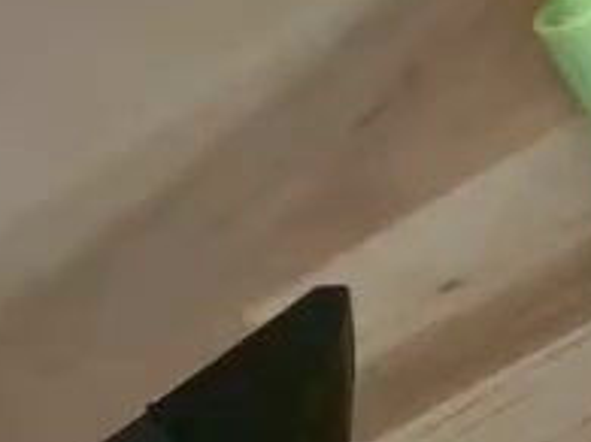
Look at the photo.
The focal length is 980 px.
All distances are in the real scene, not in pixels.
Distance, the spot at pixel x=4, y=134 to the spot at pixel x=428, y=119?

0.084 m

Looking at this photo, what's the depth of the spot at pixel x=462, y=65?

0.190 m

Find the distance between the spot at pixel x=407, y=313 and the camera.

0.216 m

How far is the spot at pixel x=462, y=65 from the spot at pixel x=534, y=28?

0.016 m

